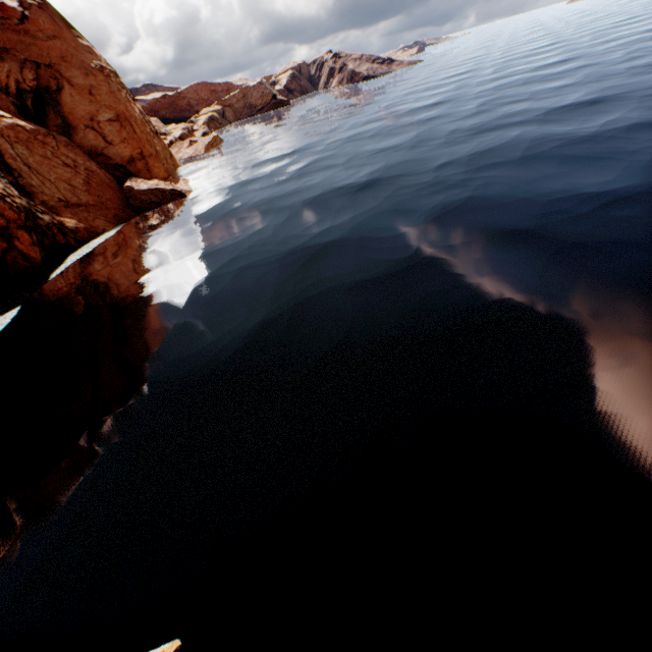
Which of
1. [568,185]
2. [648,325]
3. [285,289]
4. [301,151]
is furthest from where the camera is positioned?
[301,151]

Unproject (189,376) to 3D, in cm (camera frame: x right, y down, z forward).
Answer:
(-462, 171, 1109)

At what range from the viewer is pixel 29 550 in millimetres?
7566

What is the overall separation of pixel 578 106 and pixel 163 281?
33.0 meters

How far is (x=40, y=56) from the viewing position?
31.7 metres

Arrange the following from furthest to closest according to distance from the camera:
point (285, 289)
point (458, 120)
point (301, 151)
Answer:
1. point (301, 151)
2. point (458, 120)
3. point (285, 289)

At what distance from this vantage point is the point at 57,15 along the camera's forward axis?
3391 cm

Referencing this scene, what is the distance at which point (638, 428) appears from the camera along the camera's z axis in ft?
21.6

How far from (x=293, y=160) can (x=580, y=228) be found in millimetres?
29385

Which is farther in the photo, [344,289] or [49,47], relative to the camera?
[49,47]

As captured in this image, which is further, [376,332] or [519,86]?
[519,86]

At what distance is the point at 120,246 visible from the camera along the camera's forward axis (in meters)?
25.0

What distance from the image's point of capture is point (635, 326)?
8.41 meters

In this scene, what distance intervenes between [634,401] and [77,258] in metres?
32.2

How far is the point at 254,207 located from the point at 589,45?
6250 cm

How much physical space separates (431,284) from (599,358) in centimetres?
539

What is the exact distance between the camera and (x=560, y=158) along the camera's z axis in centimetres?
1834

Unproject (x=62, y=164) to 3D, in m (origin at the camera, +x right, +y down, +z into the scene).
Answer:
(-23.09, -14.16, 28.58)

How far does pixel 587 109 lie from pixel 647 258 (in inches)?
862

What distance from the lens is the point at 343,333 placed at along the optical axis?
431 inches

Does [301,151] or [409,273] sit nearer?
[409,273]

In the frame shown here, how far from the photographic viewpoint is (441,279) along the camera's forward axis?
12.1 metres

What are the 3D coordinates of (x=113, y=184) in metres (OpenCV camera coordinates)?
(-20.68, -13.74, 31.73)
